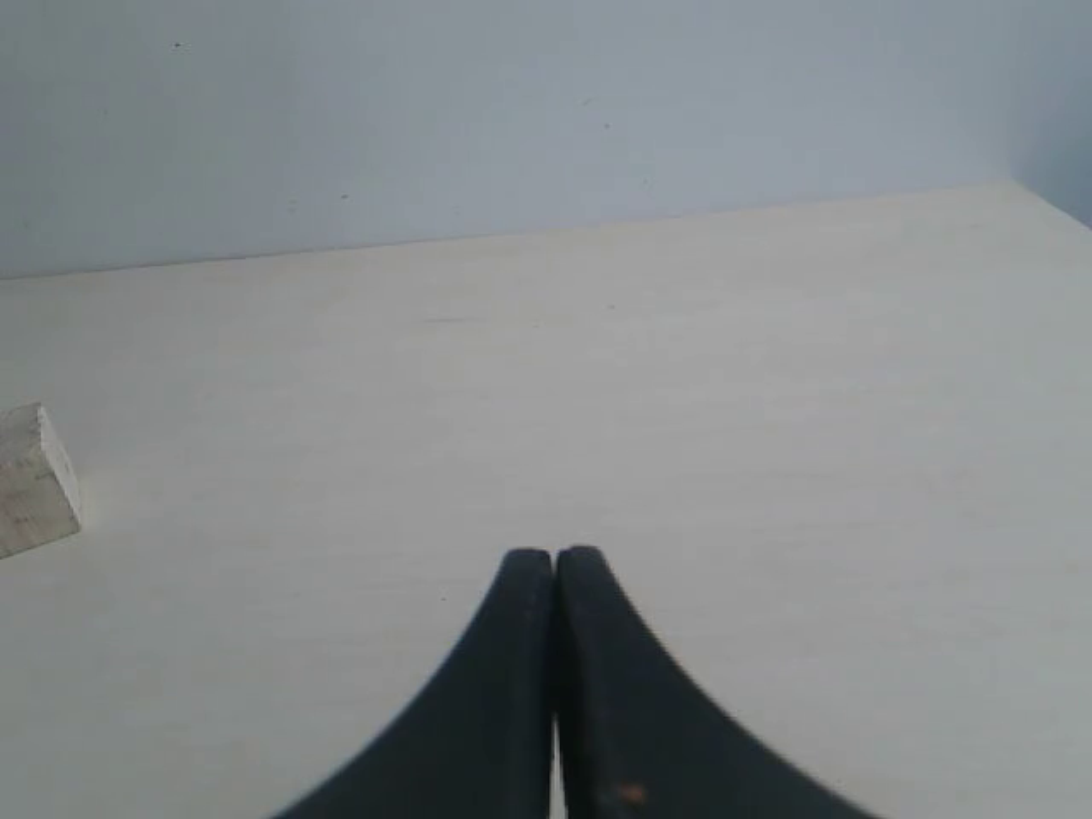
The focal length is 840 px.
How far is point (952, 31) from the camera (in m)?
0.627
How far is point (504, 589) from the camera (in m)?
0.102
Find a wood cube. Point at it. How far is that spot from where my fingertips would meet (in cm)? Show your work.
Where the fingertips would meet: at (553, 611), depth ≈ 12.0 cm
Wood cube: at (34, 480), depth ≈ 39.8 cm
Forward = object depth - fingertip depth = 39.8 - 12.0 = 27.8 cm
Right of the fingertips ≈ -23.9 cm
Down from the fingertips ≈ 1.6 cm
Straight-line distance = sqrt(forward^2 + right^2 + down^2) = sqrt(27.8^2 + (-23.9)^2 + 1.6^2) = 36.7 cm
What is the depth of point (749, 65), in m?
0.634
